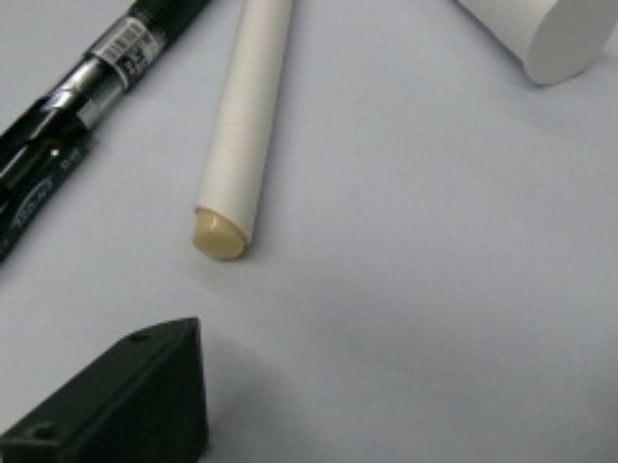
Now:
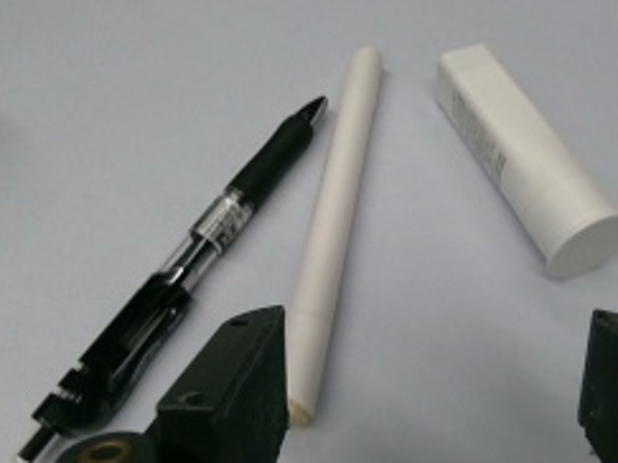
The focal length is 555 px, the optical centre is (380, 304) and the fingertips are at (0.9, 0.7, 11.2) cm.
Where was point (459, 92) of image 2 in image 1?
out of view
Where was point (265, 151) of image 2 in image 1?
out of view
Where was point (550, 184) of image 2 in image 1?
out of view
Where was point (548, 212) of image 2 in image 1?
[515, 3]
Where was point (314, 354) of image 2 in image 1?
[249, 169]
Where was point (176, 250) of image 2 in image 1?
[70, 72]
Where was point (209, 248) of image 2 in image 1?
[111, 76]
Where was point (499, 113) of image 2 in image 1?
out of view
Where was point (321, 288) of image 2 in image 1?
[254, 96]
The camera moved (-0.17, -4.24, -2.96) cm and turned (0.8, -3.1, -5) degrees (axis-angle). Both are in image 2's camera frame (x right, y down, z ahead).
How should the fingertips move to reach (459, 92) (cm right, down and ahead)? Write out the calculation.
Same point in image 1: out of view, so can't triangulate
Estimated depth ≈ 18.8 cm
Right of the camera = (x - centre x) × depth / focal length = (459 - 380) × 18.8 / 555 = 2.7 cm
Down from the camera = (y - centre y) × depth / focal length = (92 - 304) × 18.8 / 555 = -7.2 cm
Offset = (right, down, depth) - fingertips = (2.7, -7.2, 18.8) - (0.9, 0.7, 11.2) = (1.8, -7.9, 7.6) cm
Would the fingertips close on that exact spot? no
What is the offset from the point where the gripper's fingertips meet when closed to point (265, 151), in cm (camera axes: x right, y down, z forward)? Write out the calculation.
Same point in image 1: out of view, so can't triangulate
Estimated depth ≈ 18.5 cm
Right of the camera = (x - centre x) × depth / focal length = (265 - 380) × 18.5 / 555 = -3.8 cm
Down from the camera = (y - centre y) × depth / focal length = (151 - 304) × 18.5 / 555 = -5.1 cm
Offset = (right, down, depth) - fingertips = (-3.8, -5.1, 18.5) - (0.9, 0.7, 11.2) = (-4.7, -5.8, 7.3) cm
Would the fingertips close on that exact spot? no
